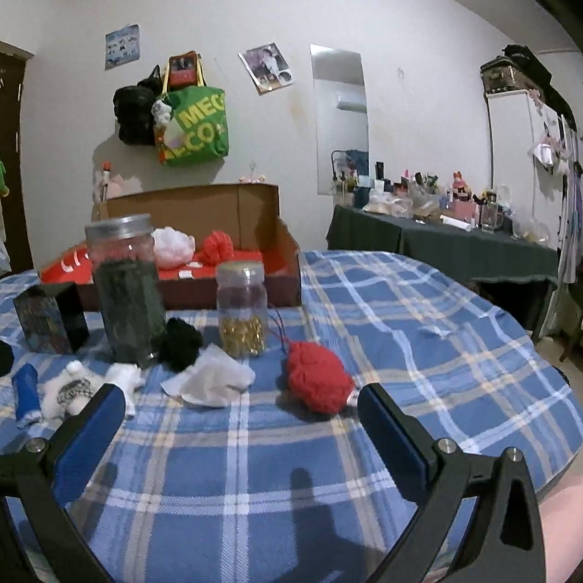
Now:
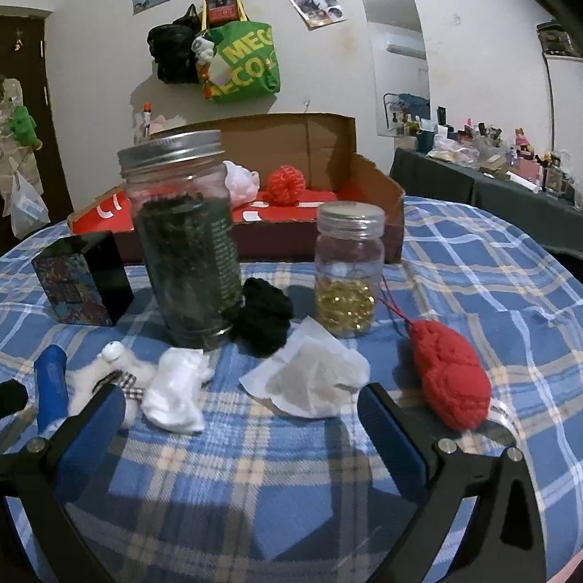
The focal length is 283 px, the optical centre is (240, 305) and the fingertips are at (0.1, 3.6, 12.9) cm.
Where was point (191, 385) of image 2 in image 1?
[127, 384]
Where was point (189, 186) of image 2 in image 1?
[130, 251]
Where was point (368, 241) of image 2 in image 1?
[253, 287]
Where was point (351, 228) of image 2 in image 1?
[240, 278]
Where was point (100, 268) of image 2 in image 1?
[66, 309]
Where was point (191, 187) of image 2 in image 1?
[131, 252]
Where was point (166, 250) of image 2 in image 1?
[114, 296]
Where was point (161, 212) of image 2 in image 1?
[111, 269]
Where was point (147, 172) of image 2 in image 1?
[103, 241]
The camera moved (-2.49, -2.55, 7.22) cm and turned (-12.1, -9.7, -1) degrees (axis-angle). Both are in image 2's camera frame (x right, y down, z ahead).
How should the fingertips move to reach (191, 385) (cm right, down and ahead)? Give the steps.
Match in image 1: (127, 384)
Lens distortion: too large to triangulate
Depth ≈ 13.6 cm
Right of the camera ≈ -2.4 cm
Down from the camera ≈ 4.0 cm
From the fingertips = (right, down, depth) - fingertips = (-2.4, 4.0, 13.6) - (0.1, 3.6, 12.9) = (-2.5, 0.4, 0.7) cm
Between the fingers? maybe
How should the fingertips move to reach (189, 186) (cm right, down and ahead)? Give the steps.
Match in image 1: (130, 251)
Lens distortion: too large to triangulate
Depth ≈ 12.4 cm
Right of the camera ≈ -2.4 cm
Down from the camera ≈ -5.6 cm
From the fingertips = (right, down, depth) - fingertips = (-2.4, -5.6, 12.4) - (0.1, 3.6, 12.9) = (-2.5, -9.2, -0.5) cm
Between the fingers? no
